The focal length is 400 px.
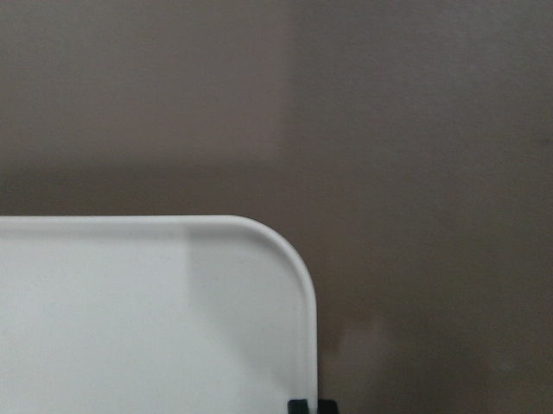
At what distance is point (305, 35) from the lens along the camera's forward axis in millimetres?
192

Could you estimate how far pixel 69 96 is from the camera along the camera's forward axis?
0.796 ft

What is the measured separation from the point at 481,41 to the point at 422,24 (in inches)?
1.00

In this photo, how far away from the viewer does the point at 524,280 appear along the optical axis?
0.540 feet

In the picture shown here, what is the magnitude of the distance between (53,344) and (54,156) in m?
0.12

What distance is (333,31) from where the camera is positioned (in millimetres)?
188

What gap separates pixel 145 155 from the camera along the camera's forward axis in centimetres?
22.5

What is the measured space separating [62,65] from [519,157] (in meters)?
0.25

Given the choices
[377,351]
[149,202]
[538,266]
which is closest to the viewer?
[538,266]

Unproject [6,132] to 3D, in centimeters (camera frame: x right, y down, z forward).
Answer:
(-17.8, -4.8, 26.1)

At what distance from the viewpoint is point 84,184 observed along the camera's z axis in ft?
0.79

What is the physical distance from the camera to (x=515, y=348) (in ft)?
0.55

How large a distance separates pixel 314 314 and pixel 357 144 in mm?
80

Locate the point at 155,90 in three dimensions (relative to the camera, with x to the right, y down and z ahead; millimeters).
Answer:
(-68, -64, 222)

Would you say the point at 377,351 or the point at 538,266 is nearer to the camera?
the point at 538,266

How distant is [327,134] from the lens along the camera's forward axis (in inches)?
7.49

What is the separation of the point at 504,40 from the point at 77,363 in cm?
23.9

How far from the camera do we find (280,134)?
19.8 cm

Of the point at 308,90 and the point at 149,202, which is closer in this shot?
the point at 308,90

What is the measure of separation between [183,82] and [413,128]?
0.12m

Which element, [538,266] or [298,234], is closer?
[538,266]

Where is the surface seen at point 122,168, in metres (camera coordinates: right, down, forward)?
(-0.090, -0.021, 0.231)

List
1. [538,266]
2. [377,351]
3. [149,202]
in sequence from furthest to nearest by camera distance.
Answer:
[149,202] → [377,351] → [538,266]
